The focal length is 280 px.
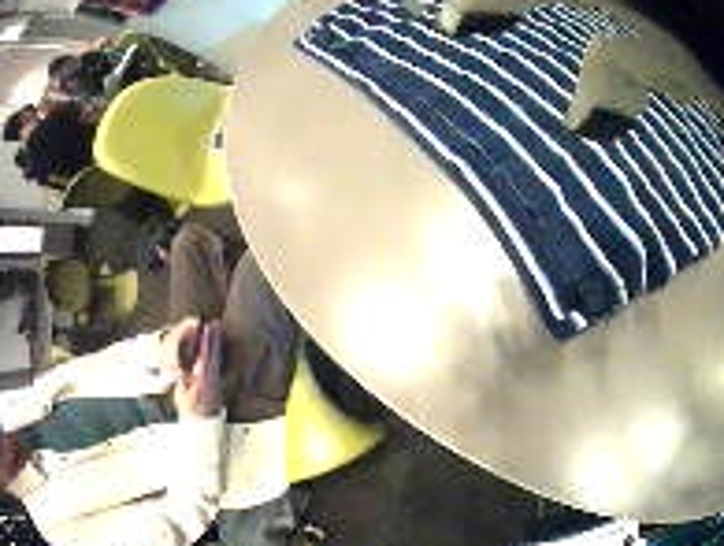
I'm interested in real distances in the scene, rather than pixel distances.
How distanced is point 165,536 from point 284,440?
1.113ft

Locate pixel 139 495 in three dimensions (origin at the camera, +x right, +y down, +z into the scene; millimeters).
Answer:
(-440, 394, 310)

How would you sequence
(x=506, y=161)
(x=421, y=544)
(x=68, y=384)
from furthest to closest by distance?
(x=421, y=544) → (x=68, y=384) → (x=506, y=161)

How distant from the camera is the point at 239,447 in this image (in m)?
0.463

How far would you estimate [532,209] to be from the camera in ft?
0.596

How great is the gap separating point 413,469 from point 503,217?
3.278 feet

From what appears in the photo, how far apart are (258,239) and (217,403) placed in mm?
327

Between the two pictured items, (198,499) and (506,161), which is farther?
(198,499)

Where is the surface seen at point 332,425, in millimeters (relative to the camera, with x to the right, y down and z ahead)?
(-65, 348, 576)

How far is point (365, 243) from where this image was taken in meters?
0.237

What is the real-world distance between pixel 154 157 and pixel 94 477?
0.916m

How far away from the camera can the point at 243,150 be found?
342 mm

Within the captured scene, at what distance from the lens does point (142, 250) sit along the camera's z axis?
2.021 metres

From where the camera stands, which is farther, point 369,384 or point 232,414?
point 232,414

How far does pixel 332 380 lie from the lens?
107.0cm

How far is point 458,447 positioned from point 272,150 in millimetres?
344

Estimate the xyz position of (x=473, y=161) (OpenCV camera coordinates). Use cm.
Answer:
(8.0, -8.6, 20.6)

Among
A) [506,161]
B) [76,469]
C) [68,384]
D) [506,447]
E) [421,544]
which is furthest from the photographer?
[421,544]

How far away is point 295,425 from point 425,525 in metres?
0.756

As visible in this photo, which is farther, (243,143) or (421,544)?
(421,544)

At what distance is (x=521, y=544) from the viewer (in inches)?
6.18

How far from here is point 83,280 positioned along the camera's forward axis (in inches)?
63.47

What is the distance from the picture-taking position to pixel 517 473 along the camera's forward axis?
0.145 m
